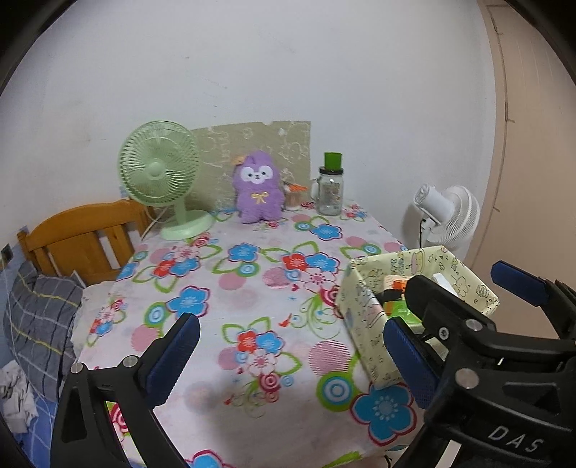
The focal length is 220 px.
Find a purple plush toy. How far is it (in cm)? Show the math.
Pixel: (256, 187)
Edges: (235, 190), (279, 183)
Span in the image = sqrt((279 - 235)^2 + (190 - 183)^2) = 45 px
Actual span: about 12.8 cm
Distance from the camera = focal length * actual span / span in the image = 220 * 12.8 / 45 = 62.6 cm
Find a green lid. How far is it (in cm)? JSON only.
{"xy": [333, 161], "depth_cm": 57.5}
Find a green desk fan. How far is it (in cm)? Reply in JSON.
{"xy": [160, 173], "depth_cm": 41.3}
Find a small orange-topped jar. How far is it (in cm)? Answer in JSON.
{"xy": [293, 196], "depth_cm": 66.3}
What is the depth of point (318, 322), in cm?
32.3
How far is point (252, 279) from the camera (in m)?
0.41
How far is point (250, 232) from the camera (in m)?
0.57
